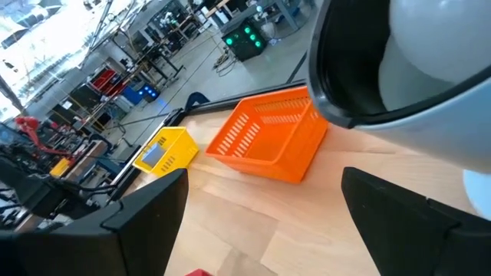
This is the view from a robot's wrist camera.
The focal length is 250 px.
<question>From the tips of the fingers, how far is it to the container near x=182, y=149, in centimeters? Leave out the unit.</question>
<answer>40.0</answer>
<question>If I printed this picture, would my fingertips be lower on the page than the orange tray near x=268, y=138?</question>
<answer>yes</answer>
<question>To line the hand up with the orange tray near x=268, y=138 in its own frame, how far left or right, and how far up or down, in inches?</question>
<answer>right: 1.0; down: 3.1</answer>
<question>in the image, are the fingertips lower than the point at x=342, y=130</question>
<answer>yes</answer>
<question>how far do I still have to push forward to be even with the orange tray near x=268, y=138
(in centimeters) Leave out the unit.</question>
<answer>25.2</answer>
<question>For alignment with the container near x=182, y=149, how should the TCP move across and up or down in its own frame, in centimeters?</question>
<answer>left: 13.2; down: 13.9</answer>
